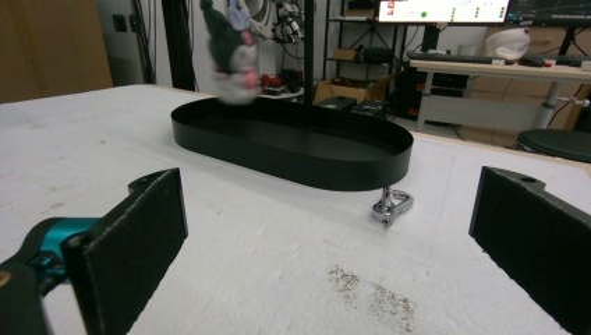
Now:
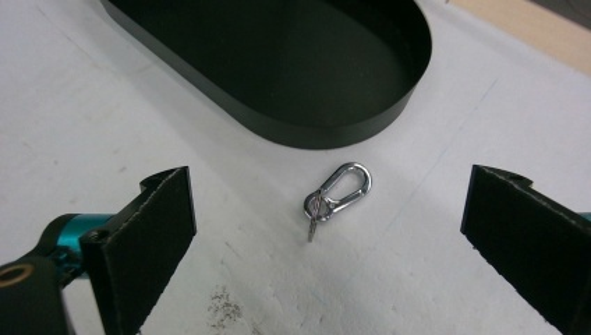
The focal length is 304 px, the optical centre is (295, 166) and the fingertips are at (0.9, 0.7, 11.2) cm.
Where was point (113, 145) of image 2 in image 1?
[207, 201]
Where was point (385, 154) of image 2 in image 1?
[410, 189]
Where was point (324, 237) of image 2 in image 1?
[397, 230]
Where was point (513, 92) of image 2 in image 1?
[468, 160]
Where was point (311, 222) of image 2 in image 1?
[382, 221]
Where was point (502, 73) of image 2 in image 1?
[455, 154]
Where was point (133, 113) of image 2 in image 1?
[217, 186]
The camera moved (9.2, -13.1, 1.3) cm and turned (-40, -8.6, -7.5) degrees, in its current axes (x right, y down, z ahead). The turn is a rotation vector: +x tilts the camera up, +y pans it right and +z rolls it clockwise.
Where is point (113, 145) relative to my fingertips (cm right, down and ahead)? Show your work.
In image 1: (207, 201)
Lens distortion: small
With the camera's turn undone = (207, 201) rotated by (40, 8.6, 7.5) degrees = (256, -43)
Parallax in y = -43 − 145 = -188 px
Pixels from centre = -43 − 166 = -209 px
Depth = (focal length × move down − pixels from centre × move ahead) / parallax = (304 × (-13.1) − (-209) × 1.3) / (-188) = (-3982.4 − (-271.7)) / (-188) = -3710.7 / (-188) = 19.7 cm
Right of the camera = (x − centre x) × depth / focal length = (113 − 295) × 19.7 / 304 = -11.8 cm
Down from the camera = (y − centre y) × depth / focal length = (145 − 166) × 19.7 / 304 = -1.4 cm
Offset = (right, down, depth) − fingertips = (-11.8, -1.4, 19.7) − (0.9, 0.7, 11.2) = (-12.7, -2.1, 8.5) cm
Would the fingertips close on that exact spot? no
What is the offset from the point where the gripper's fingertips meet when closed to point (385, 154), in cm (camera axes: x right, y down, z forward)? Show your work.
In image 1: (410, 189)
Lens distortion: small
With the camera's turn undone = (410, 189) rotated by (40, 8.6, 7.5) degrees = (511, -34)
Parallax in y = -34 − 154 = -188 px
Pixels from centre = -34 − 166 = -200 px
Depth = (focal length × move down − pixels from centre × move ahead) / parallax = (304 × (-13.1) − (-200) × 1.3) / (-188) = (-3982.4 − (-260)) / (-188) = -3722.4 / (-188) = 19.8 cm
Right of the camera = (x − centre x) × depth / focal length = (385 − 295) × 19.8 / 304 = 5.9 cm
Down from the camera = (y − centre y) × depth / focal length = (154 − 166) × 19.8 / 304 = -0.8 cm
Offset = (right, down, depth) − fingertips = (5.9, -0.8, 19.8) − (0.9, 0.7, 11.2) = (5.0, -1.5, 8.6) cm
Would the fingertips close on that exact spot? no
